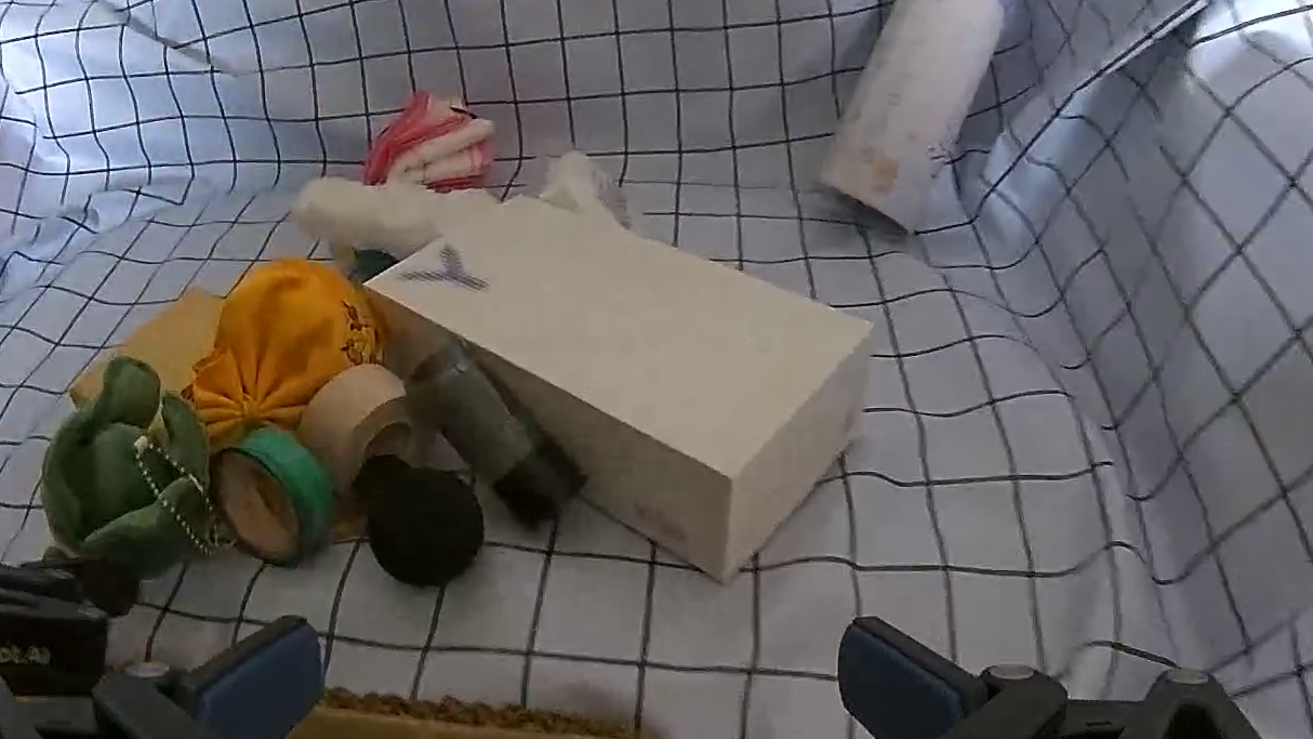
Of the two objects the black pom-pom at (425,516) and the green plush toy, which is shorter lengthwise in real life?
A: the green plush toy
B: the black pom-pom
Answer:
B
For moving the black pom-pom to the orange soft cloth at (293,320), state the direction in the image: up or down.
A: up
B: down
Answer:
A
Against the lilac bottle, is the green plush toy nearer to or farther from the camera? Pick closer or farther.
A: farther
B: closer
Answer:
B
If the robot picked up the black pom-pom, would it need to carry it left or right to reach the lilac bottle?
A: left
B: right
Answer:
B
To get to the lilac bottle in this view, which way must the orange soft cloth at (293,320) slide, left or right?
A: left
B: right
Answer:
B
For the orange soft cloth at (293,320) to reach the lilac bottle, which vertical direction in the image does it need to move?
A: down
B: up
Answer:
B
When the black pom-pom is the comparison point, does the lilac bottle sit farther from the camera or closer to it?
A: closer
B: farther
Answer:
B
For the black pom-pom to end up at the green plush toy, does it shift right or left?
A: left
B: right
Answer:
A
